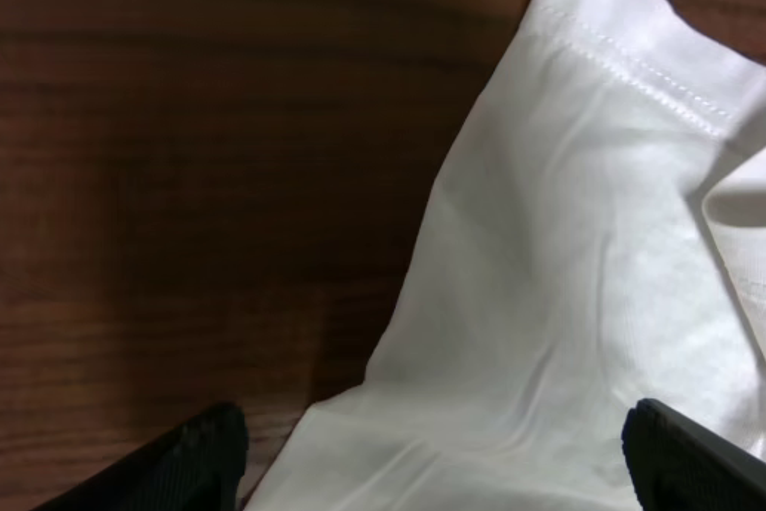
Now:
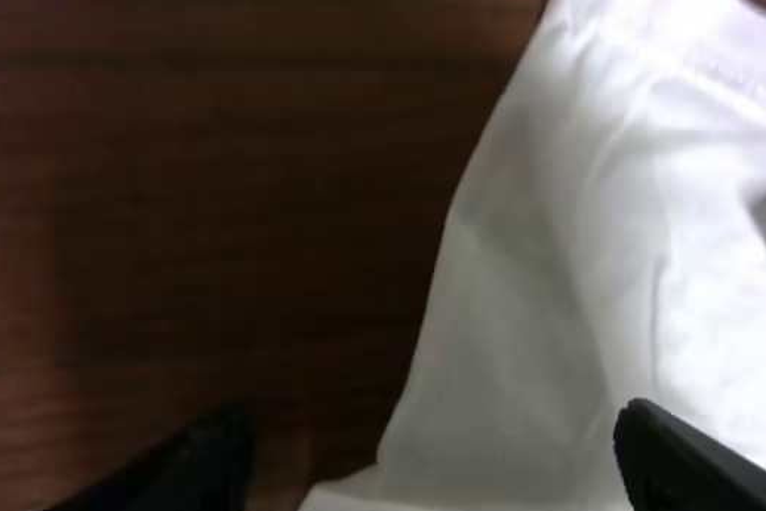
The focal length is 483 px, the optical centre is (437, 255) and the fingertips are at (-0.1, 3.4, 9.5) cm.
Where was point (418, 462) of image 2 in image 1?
[398, 387]
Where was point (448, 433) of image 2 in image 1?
[423, 364]
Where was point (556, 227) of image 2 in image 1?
[521, 203]
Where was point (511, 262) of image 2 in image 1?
[482, 231]
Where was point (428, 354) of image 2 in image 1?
[409, 302]
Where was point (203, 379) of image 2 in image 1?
[224, 310]
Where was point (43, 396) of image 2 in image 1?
[91, 319]
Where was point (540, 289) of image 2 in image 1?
[504, 254]
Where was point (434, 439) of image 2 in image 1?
[411, 368]
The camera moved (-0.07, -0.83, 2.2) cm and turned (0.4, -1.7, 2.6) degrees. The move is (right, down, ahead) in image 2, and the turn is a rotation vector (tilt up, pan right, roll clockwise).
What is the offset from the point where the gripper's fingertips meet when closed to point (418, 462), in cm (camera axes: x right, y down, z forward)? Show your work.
In image 1: (398, 387)
Lens distortion: small
With the camera's turn undone = (398, 387) rotated by (-0.4, 1.7, -2.6) degrees = (418, 392)
Disparity in y = 392 - 462 = -70 px
Pixels from centre = 392 - 255 = 137 px
Depth = (focal length · move down - pixels from centre · move ahead) / disparity = (483 · (-0.83) - 137 · 2.2) / (-70) = (-400.89 - 301.4) / (-70) = -702.29 / (-70) = 10.0 cm
Right of the camera = (x - centre x) · depth / focal length = (418 - 437) · 10.0 / 483 = -0.4 cm
Down from the camera = (y - centre y) · depth / focal length = (462 - 255) · 10.0 / 483 = 4.3 cm
Offset = (right, down, depth) - fingertips = (-0.4, 4.3, 10.0) - (-0.1, 3.4, 9.5) = (-0.3, 0.9, 0.5) cm
Would closing now pinch that exact spot? maybe
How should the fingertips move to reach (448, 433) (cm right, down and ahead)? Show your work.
In image 1: (423, 364)
Lens distortion: small
With the camera's turn undone = (423, 364) rotated by (-0.4, 1.7, -2.6) degrees = (442, 368)
Disparity in y = 368 - 433 = -65 px
Pixels from centre = 368 - 255 = 113 px
Depth = (focal length · move down - pixels from centre · move ahead) / disparity = (483 · (-0.83) - 113 · 2.2) / (-65) = (-400.89 - 248.6) / (-65) = -649.49 / (-65) = 10.0 cm
Right of the camera = (x - centre x) · depth / focal length = (448 - 437) · 10.0 / 483 = 0.2 cm
Down from the camera = (y - centre y) · depth / focal length = (433 - 255) · 10.0 / 483 = 3.7 cm
Offset = (right, down, depth) - fingertips = (0.2, 3.7, 10.0) - (-0.1, 3.4, 9.5) = (0.3, 0.3, 0.5) cm
Would closing now pinch that exact spot? yes
